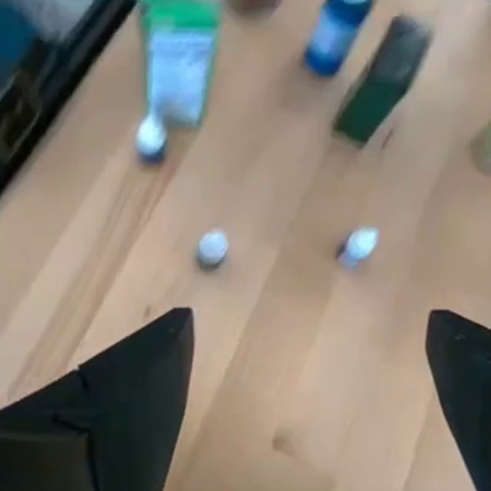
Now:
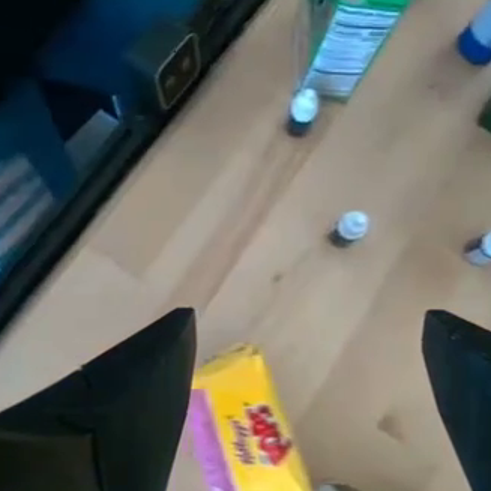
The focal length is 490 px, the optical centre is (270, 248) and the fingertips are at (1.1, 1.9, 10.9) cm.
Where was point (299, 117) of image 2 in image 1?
[146, 147]
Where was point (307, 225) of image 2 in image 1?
[172, 253]
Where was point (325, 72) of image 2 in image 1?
[166, 98]
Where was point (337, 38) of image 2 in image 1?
[164, 61]
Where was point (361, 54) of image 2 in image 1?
[195, 76]
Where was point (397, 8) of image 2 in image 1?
[211, 26]
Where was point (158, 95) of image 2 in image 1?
out of view
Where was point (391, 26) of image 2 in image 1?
[212, 43]
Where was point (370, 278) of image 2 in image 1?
[244, 297]
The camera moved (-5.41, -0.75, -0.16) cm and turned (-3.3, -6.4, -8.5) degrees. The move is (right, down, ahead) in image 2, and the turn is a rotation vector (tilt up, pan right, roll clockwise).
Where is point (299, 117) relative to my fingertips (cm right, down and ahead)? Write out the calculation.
Match in image 1: (146, 147)
Lens distortion: small
Corrected for the turn = (146, 147) rotated by (3.3, 6.4, 8.5) degrees = (219, 106)
Parallax in x = 219 - 299 = -80 px
Pixels from centre = 219 - 270 = -51 px
Depth = (focal length * move right - pixels from centre * move ahead) / parallax = (490 * (-5.41) - (-51) * (-0.16)) / (-80) = (-2650.9 - 8.16) / (-80) = -2659.06 / (-80) = 33.2 cm
Right of the camera = (x - centre x) * depth / focal length = (299 - 270) * 33.2 / 490 = 2.0 cm
Down from the camera = (y - centre y) * depth / focal length = (117 - 248) * 33.2 / 490 = -8.9 cm
From the fingertips = (right, down, depth) - fingertips = (2.0, -8.9, 33.2) - (1.1, 1.9, 10.9) = (0.9, -10.8, 22.3) cm
Between the fingers? no
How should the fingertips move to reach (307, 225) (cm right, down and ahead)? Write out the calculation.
Match in image 1: (172, 253)
Lens distortion: small
Corrected for the turn = (172, 253) rotated by (3.3, 6.4, 8.5) degrees = (230, 215)
Parallax in x = 230 - 307 = -77 px
Pixels from centre = 230 - 270 = -40 px
Depth = (focal length * move right - pixels from centre * move ahead) / parallax = (490 * (-5.41) - (-40) * (-0.16)) / (-77) = (-2650.9 - 6.4) / (-77) = -2657.3 / (-77) = 34.5 cm
Right of the camera = (x - centre x) * depth / focal length = (307 - 270) * 34.5 / 490 = 2.6 cm
Down from the camera = (y - centre y) * depth / focal length = (225 - 248) * 34.5 / 490 = -1.6 cm
From the fingertips = (right, down, depth) - fingertips = (2.6, -1.6, 34.5) - (1.1, 1.9, 10.9) = (1.5, -3.5, 23.6) cm
Between the fingers? no
